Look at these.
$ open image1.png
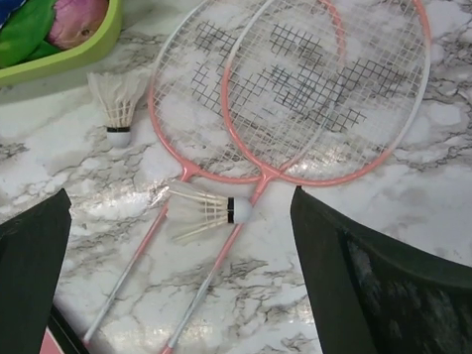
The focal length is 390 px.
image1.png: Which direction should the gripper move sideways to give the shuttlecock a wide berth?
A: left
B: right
B
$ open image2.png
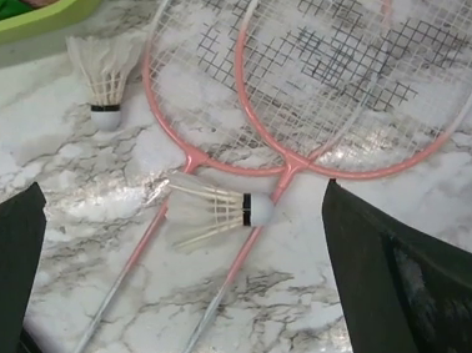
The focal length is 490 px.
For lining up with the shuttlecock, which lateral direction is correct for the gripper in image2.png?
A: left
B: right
A
